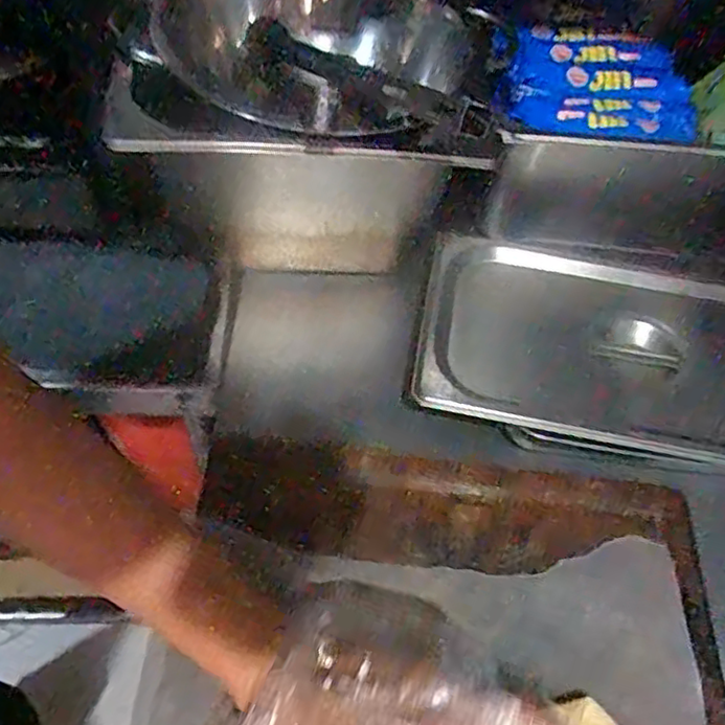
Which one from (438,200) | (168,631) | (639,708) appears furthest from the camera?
(438,200)

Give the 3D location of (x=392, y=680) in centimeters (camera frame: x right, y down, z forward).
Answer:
(1.3, 13.3, 28.4)

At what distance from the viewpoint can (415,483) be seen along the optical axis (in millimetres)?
423

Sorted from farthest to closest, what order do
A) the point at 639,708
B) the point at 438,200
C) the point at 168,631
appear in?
the point at 438,200 > the point at 639,708 > the point at 168,631

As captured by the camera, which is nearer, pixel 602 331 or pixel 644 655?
pixel 644 655

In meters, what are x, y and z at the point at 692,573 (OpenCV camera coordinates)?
(0.191, 0.122, 0.393)

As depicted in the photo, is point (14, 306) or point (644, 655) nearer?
point (644, 655)

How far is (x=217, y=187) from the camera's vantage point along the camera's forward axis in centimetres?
51.8

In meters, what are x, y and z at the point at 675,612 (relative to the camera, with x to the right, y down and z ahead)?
(0.172, 0.138, 0.374)

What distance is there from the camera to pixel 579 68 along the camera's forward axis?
55.4cm

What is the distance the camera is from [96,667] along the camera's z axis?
109.2cm

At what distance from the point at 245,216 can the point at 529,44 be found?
0.28m

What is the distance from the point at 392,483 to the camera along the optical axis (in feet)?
1.39

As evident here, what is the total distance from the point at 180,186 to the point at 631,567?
1.349 ft

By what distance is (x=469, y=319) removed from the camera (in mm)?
528

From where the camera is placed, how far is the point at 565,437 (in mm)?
453

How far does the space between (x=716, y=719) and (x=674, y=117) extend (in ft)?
1.42

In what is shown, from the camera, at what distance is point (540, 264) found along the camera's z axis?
1.785ft

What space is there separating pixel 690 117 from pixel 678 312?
16.2cm

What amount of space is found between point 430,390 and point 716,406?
0.702 ft

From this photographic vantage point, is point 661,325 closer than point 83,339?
Yes

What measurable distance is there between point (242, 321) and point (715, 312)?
0.37 m

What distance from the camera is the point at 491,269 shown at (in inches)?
21.28
